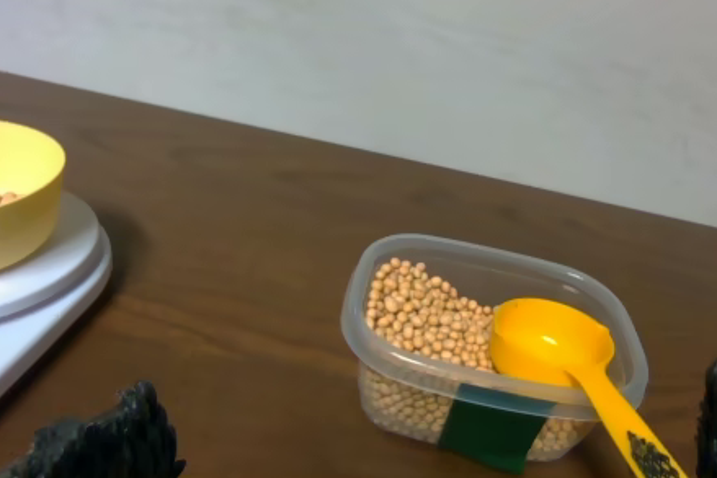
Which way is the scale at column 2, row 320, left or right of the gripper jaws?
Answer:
left
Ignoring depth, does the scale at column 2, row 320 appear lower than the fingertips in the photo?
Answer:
No
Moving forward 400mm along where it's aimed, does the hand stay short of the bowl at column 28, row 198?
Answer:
No
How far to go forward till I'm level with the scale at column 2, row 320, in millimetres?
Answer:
156
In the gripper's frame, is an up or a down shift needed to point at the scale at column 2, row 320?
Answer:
down
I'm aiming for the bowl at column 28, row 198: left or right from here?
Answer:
left
